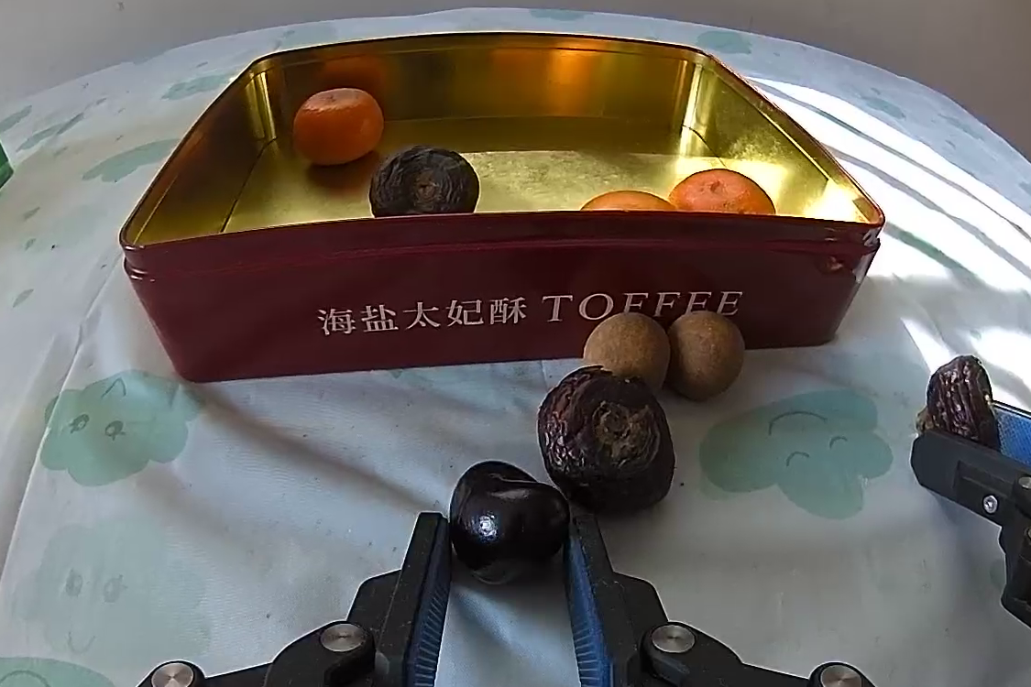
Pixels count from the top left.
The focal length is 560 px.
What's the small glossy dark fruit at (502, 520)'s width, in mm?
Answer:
25
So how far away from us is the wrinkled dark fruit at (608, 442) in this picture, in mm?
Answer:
124
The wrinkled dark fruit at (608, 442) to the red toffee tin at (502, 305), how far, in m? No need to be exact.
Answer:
0.05
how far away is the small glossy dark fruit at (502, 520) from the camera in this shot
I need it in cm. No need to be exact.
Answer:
11
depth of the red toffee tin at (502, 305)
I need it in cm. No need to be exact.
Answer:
15
